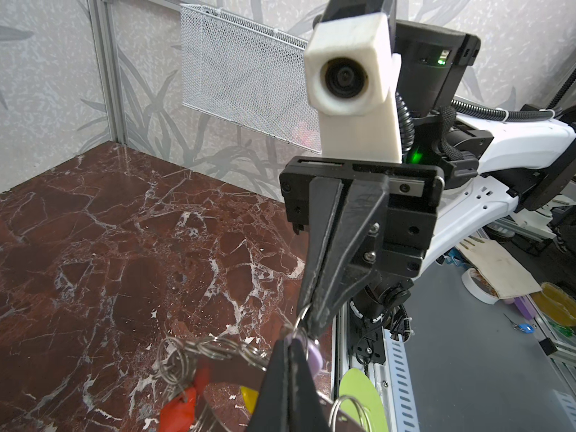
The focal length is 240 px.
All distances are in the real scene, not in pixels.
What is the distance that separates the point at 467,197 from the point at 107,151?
0.851 m

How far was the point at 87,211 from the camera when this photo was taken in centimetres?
51.0

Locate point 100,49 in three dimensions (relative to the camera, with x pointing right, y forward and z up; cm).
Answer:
(-47.4, 61.0, 39.5)

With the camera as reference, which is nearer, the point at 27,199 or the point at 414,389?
the point at 414,389

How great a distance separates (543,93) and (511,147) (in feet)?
1.386

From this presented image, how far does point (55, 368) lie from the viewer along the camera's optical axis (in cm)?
31.8

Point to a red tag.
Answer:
(177, 408)

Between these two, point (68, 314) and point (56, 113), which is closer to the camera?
point (68, 314)

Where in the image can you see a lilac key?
(314,355)

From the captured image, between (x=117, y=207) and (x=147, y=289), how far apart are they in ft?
0.734

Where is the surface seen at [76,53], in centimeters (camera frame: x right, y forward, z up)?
(-49.8, 56.8, 35.8)

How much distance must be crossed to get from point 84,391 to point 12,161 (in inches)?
19.50

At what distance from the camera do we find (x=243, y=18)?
0.518 meters

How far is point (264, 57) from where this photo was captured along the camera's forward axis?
548mm

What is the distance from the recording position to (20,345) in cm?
32.5

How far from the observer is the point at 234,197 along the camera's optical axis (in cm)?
68.4

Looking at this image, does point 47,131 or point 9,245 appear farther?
point 47,131

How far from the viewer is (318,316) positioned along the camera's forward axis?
11.1 centimetres

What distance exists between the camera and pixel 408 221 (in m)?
0.153
